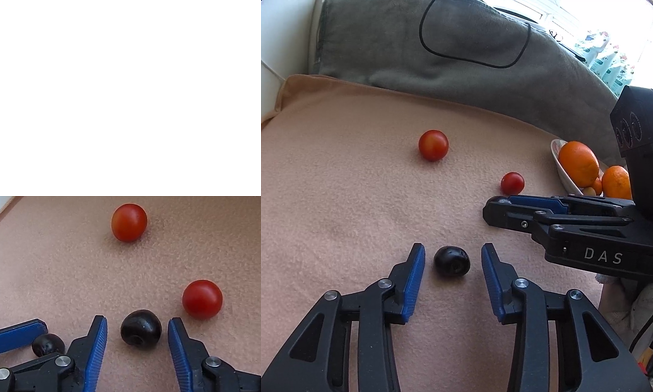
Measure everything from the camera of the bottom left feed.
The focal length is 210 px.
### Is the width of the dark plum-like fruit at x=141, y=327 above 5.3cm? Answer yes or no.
No.

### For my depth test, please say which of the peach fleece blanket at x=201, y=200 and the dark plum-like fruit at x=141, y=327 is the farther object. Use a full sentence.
In terms of distance to the camera, between the peach fleece blanket at x=201, y=200 and the dark plum-like fruit at x=141, y=327 the larger belongs to the peach fleece blanket.

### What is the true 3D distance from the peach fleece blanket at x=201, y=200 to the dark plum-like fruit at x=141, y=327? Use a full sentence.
The vector from the peach fleece blanket at x=201, y=200 to the dark plum-like fruit at x=141, y=327 has a length of 13cm.

